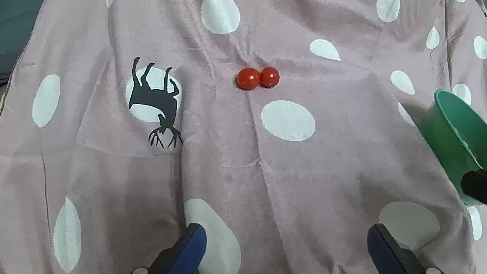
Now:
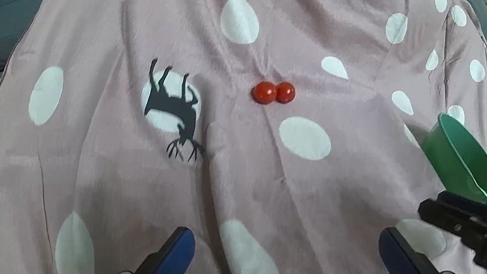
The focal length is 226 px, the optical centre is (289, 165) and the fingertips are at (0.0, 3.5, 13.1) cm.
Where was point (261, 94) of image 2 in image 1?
[243, 80]
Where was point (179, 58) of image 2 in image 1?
[162, 54]
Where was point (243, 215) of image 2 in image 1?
[213, 196]
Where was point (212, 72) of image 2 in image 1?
[193, 64]
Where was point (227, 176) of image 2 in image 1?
[195, 158]
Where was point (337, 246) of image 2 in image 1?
[311, 228]
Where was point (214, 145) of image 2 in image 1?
[186, 131]
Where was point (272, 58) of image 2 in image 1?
[255, 45]
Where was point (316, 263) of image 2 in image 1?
[280, 244]
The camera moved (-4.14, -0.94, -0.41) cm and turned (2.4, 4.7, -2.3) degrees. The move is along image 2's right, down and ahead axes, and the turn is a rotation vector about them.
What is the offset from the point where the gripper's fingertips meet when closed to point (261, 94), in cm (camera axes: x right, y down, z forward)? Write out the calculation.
Same point in image 1: (243, 80)
Lens distortion: small
Without the rotation = (243, 80) rotated by (-2.4, -4.7, 2.3) degrees = (227, 87)
Disparity in x = 227 − 261 = -34 px
Pixels from centre = 227 − 289 = -62 px
Depth = (focal length × move right − pixels from centre × move ahead) ÷ disparity = (226 × (-4.14) − (-62) × (-0.41)) ÷ (-34) = (-935.64 − 25.42) ÷ (-34) = -961.06 ÷ (-34) = 28.3 cm
Right of the camera ≈ -3.6 cm
Down from the camera ≈ -9.3 cm
Offset = (right, down, depth) − fingertips = (-3.6, -9.3, 28.3) − (0.0, 3.5, 13.1) = (-3.6, -12.8, 15.2) cm
Between the fingers? no
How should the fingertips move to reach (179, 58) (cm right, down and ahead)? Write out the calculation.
Same point in image 1: (162, 54)
Lens distortion: too large to triangulate
Estimated depth ≈ 21.0 cm
Right of the camera ≈ -12.2 cm
Down from the camera ≈ -11.9 cm
Offset = (right, down, depth) − fingertips = (-12.2, -11.9, 21.0) − (0.0, 3.5, 13.1) = (-12.2, -15.4, 7.9) cm
Between the fingers? no
